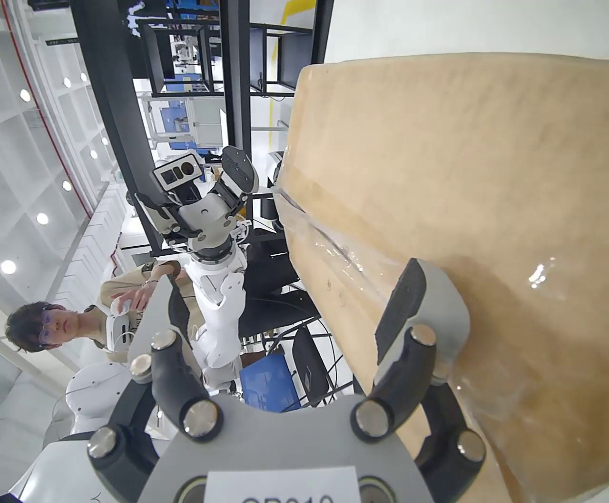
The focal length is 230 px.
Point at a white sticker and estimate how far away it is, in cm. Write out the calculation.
Position in the image: (320, 484)
Opposite edges: (206, 484), (358, 484)
Size in the image = 358 − 206 = 152 px
Actual size ≈ 3.1 cm
Distance = focal length × actual size / size in the image = 230 × 3.1 / 152 = 4.7 cm
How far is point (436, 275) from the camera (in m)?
0.085
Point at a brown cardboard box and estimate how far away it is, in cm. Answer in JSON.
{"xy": [474, 165], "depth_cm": 8.7}
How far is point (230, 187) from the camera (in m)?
0.288
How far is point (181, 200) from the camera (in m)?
0.325
